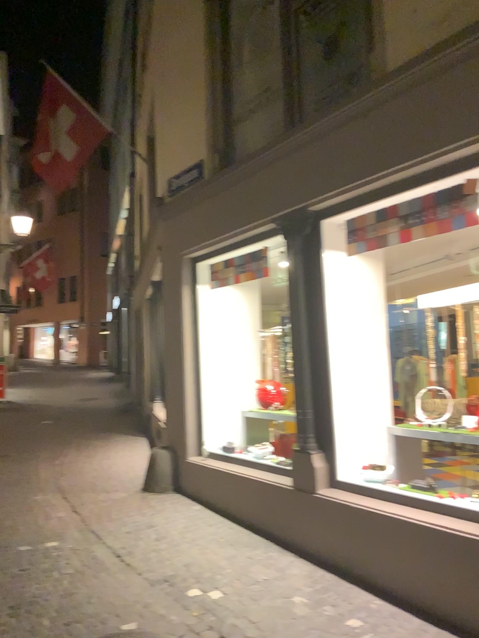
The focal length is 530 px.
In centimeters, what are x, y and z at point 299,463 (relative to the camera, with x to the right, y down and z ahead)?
(50, 125, 437)

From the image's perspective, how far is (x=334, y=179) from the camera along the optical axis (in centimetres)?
408

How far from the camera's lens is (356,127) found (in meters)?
3.84

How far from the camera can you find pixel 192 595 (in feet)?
11.5

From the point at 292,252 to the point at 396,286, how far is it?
38.7 inches

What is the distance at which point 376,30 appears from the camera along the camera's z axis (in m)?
3.89

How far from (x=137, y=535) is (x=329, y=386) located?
2077 mm

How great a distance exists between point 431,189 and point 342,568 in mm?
2782

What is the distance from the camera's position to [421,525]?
3.37 m

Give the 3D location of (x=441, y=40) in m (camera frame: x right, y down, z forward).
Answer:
(1.25, -1.68, 3.27)

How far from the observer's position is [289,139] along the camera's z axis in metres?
4.48

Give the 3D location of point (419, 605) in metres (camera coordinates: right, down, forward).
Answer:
(1.13, 1.85, 3.34)

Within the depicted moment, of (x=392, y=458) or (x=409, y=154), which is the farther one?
(x=392, y=458)

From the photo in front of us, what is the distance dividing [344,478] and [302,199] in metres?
2.32

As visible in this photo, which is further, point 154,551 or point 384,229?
point 154,551

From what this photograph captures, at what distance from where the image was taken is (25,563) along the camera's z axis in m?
3.94

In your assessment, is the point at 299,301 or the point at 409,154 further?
the point at 299,301

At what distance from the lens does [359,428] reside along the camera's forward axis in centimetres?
438

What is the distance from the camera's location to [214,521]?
4.93 meters

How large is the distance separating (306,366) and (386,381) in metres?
0.74

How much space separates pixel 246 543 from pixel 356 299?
223 centimetres

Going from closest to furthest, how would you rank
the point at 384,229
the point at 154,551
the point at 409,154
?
the point at 409,154 < the point at 384,229 < the point at 154,551

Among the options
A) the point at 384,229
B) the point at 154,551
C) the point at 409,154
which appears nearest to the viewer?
the point at 409,154
